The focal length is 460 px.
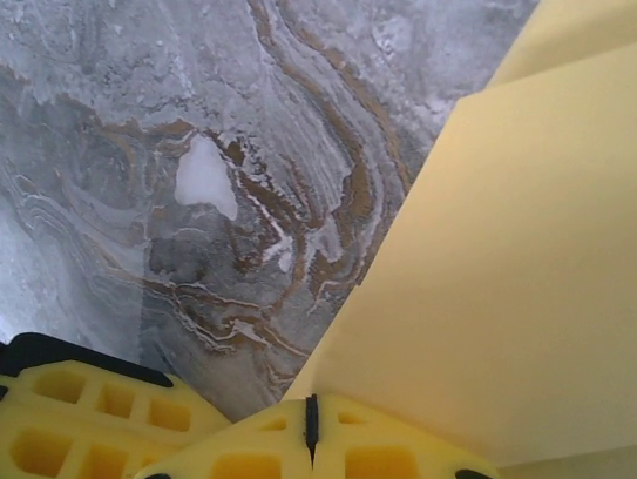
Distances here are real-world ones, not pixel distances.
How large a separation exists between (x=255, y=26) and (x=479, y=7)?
44 millimetres

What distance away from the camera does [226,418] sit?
0.384 feet

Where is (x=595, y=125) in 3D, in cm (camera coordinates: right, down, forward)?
(3.6, -1.5, 6.0)

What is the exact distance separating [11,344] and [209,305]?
0.047 m

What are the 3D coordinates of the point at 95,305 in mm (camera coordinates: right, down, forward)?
(-73, 22, 146)

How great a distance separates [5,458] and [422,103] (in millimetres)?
93

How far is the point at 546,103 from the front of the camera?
0.063 metres

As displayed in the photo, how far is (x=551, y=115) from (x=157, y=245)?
9.7 centimetres

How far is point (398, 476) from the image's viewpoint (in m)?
0.070

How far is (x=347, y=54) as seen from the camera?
3.20 inches

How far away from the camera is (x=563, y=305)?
6.6 centimetres

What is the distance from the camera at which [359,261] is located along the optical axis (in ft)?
0.285

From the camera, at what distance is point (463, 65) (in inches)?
2.78

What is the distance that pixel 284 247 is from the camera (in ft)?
0.318

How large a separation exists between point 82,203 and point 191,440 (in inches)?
3.24

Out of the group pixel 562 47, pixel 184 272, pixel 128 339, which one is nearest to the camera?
pixel 562 47

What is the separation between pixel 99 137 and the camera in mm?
130

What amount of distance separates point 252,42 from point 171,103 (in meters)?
0.029

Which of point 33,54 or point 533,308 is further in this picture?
point 33,54

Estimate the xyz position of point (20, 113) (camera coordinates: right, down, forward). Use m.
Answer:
(-0.103, -0.043, 0.154)

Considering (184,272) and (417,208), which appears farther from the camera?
(184,272)

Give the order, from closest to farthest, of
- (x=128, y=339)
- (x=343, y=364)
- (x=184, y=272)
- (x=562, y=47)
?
(x=562, y=47), (x=343, y=364), (x=184, y=272), (x=128, y=339)
